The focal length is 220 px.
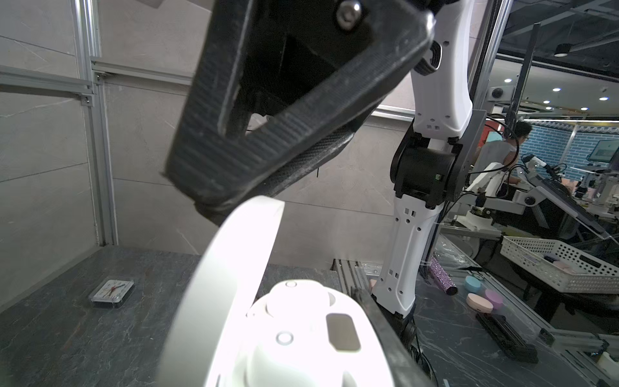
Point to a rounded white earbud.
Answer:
(295, 303)

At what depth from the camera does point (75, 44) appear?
0.521 meters

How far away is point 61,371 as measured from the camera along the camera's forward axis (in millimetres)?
350

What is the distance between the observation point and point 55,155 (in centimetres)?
51.9

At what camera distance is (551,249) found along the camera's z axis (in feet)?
3.527

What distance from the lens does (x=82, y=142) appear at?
1.898 ft

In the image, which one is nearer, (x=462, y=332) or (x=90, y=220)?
(x=462, y=332)

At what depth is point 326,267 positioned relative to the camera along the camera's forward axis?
0.761 meters

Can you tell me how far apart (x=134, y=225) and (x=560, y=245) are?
1.863 meters

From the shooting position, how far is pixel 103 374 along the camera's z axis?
35.4 centimetres

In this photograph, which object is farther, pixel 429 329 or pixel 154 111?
pixel 154 111

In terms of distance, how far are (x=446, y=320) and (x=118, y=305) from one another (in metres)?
0.783

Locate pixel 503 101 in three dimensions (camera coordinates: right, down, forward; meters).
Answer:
(0.514, -0.201, 0.568)

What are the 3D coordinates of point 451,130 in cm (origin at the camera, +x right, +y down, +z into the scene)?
(19.1, -6.5, 28.9)

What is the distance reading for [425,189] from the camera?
313 mm

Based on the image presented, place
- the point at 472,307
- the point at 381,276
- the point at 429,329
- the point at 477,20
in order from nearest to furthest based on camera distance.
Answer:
the point at 381,276
the point at 429,329
the point at 477,20
the point at 472,307

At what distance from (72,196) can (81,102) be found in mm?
233

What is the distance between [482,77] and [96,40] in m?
1.011
